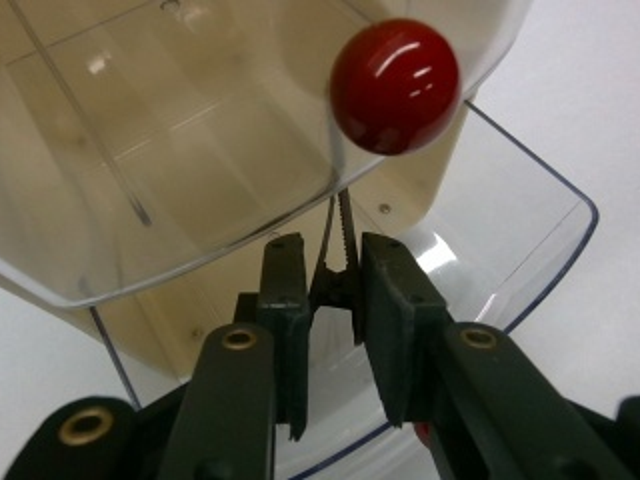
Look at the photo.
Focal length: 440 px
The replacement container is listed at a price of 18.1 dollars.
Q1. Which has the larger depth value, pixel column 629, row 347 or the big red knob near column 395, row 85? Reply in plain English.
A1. pixel column 629, row 347

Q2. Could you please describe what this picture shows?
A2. A dark robotic gripper is positioned in front of clear plastic, drawer-like containers, with a glossy rounded fixture on the upper one.

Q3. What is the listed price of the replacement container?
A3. 18.1 dollars

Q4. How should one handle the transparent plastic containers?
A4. Gently, to avoid cracking or scratching them.

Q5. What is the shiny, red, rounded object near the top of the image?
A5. It appears to be a knob.

